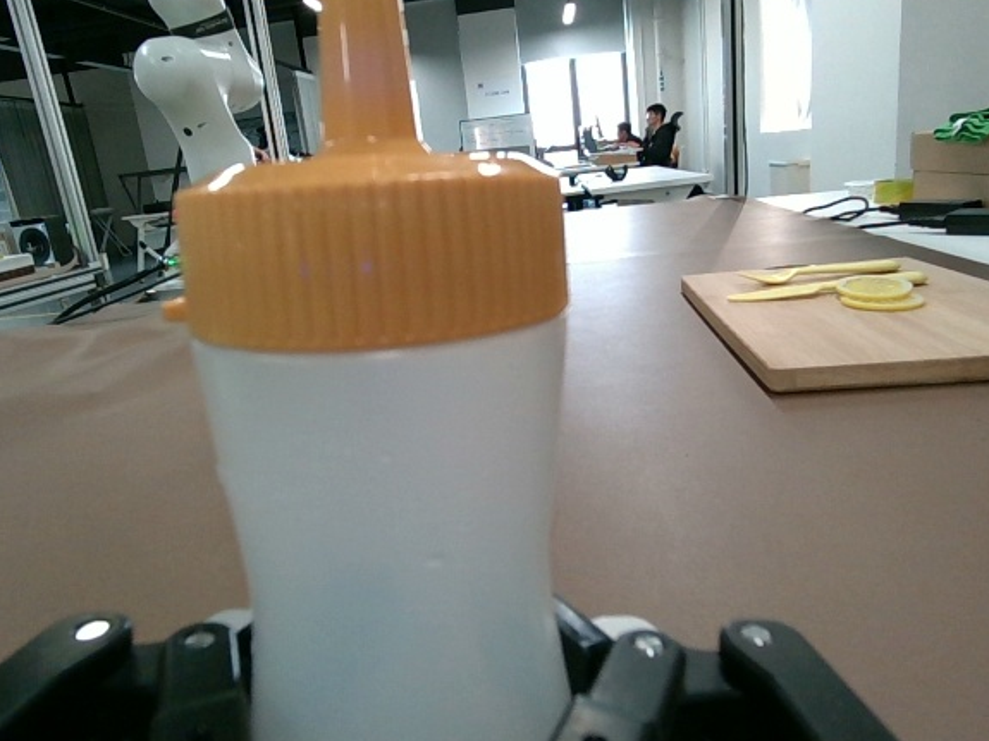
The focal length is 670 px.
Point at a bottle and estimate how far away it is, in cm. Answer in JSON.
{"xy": [372, 310], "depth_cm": 6.8}
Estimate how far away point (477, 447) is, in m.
0.074
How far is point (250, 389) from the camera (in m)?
0.072
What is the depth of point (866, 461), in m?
0.324
